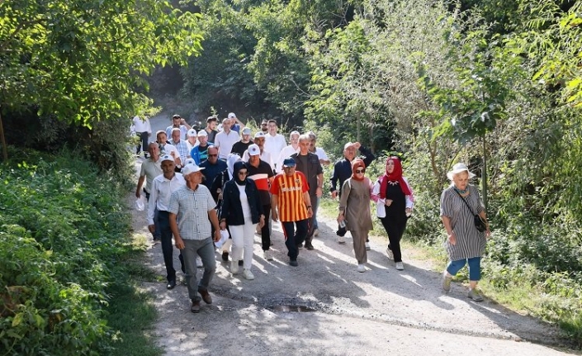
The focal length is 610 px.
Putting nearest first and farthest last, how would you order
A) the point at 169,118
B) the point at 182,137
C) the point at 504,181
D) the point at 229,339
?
the point at 229,339 < the point at 504,181 < the point at 182,137 < the point at 169,118

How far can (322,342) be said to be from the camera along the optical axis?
22.2 feet

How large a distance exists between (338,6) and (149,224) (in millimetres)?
15527

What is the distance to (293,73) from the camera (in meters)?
23.9

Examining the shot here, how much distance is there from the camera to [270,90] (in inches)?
1021

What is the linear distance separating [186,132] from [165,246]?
7417mm

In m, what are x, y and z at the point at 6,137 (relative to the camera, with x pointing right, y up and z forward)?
(-5.80, 0.82, 12.49)

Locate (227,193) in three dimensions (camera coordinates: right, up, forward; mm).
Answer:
(-928, -229, 8961)

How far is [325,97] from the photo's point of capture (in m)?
20.2

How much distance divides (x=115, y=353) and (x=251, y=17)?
23305 millimetres

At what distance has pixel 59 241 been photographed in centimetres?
611

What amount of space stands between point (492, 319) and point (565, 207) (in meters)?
2.52

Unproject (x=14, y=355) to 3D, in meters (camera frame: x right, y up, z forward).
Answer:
(-2.04, -1.31, 4.52)

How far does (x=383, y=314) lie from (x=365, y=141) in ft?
37.6

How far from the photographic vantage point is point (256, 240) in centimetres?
1156

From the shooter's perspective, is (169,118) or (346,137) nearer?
(346,137)

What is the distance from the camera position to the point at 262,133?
1192 cm

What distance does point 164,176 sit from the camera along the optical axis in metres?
9.02

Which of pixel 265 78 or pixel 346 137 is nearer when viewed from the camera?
pixel 346 137

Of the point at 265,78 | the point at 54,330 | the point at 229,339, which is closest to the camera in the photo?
the point at 54,330

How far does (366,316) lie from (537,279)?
270 centimetres

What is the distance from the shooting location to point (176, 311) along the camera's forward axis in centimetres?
768

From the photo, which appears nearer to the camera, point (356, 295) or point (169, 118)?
point (356, 295)
